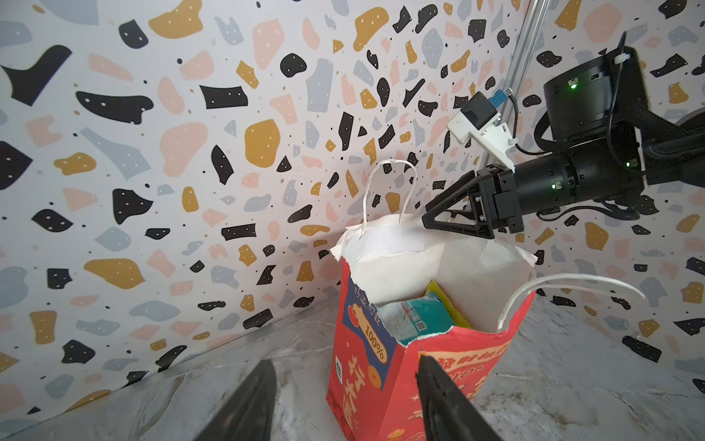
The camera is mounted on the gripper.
Estimate the distance from the camera to point 67,230. Report lengths in centimetres.
27.9

Estimate the distance from the camera to point 403,45. Report lengths in centimetres.
43.7

Estimate the distance from the camera to point 416,361. Report lengths in centimetres.
20.8

Estimate the distance from the camera to point 81,287. Report lengths in centimetres.
30.5

Estimate the distance from the camera to point 270,226. Report lengths in centimetres.
42.9

Estimate the distance from the camera to point 297,396. Report lengths in centimetres.
37.7

Work out how far point 450,67 is from the camera's viewpoint. Report lengths in centimetres.
51.8

Could you tell me how far apart point 81,287 and point 450,67 really are in centimetres?
69.1

